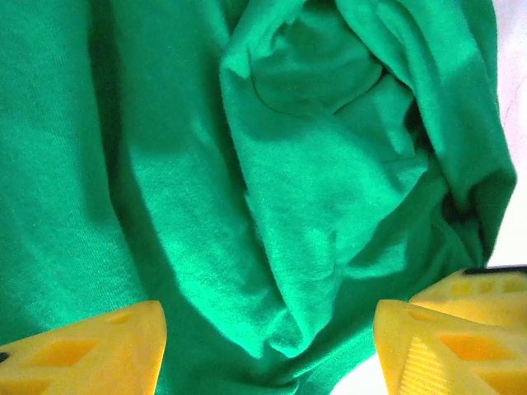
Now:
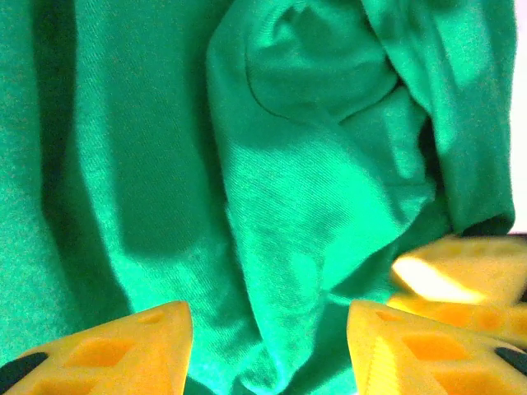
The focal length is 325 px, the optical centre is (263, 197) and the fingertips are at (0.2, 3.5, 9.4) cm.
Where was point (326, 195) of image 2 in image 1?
[330, 175]
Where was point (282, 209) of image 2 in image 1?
[293, 189]
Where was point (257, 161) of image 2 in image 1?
[268, 151]
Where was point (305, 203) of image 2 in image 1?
[312, 183]
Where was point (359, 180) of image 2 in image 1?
[357, 160]
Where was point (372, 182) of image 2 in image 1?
[369, 161]
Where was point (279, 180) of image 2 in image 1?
[288, 165]
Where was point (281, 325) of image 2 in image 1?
[301, 289]
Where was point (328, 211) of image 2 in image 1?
[334, 190]
